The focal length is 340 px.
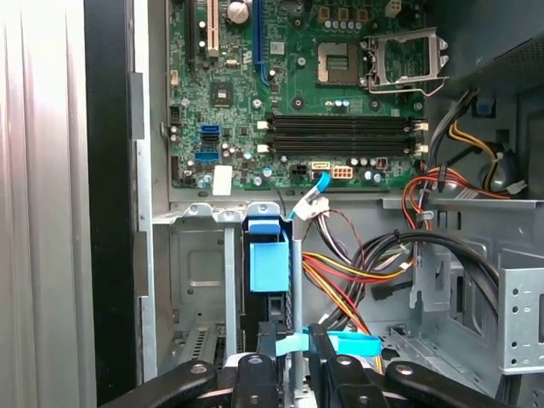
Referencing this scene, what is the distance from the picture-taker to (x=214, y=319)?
33.6 cm

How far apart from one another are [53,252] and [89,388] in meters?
0.140

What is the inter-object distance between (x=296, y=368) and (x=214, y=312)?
160mm

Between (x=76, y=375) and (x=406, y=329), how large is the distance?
0.341 metres

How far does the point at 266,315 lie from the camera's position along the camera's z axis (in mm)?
186

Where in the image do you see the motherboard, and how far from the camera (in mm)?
(297, 85), 321 mm

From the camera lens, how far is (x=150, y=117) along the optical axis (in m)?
0.264

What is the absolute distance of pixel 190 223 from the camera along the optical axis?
33.0 centimetres

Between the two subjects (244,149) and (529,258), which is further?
(244,149)

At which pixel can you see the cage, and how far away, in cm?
(191, 281), 33.3 cm

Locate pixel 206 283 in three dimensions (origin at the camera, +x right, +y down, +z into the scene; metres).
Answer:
(-0.066, 0.075, 0.334)

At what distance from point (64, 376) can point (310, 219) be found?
0.291m

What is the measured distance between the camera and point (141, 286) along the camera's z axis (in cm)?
16.5

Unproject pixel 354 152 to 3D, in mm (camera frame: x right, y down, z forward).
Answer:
(79, -54, 322)

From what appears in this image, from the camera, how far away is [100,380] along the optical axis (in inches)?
6.24

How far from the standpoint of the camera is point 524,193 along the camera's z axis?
0.339 m

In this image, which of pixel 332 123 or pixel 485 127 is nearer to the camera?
pixel 332 123

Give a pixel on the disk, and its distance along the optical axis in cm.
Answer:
(268,264), 18.1 cm

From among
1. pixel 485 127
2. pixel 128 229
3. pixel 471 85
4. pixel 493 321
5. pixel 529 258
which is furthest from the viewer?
pixel 485 127

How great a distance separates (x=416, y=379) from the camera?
0.327 ft
